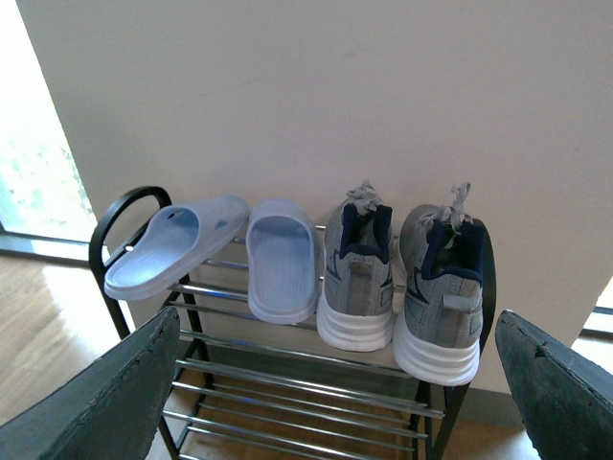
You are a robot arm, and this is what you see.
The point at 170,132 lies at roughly 58.0 cm from the camera.
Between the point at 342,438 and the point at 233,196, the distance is 60.9 cm.
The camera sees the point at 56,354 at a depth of 109.1 cm.
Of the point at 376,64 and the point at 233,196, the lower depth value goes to the point at 376,64.
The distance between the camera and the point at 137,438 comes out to 7.9 cm.
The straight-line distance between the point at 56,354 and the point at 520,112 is 127.0 cm.
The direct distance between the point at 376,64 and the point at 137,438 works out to 48.8 cm.
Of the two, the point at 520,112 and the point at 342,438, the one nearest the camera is the point at 520,112.
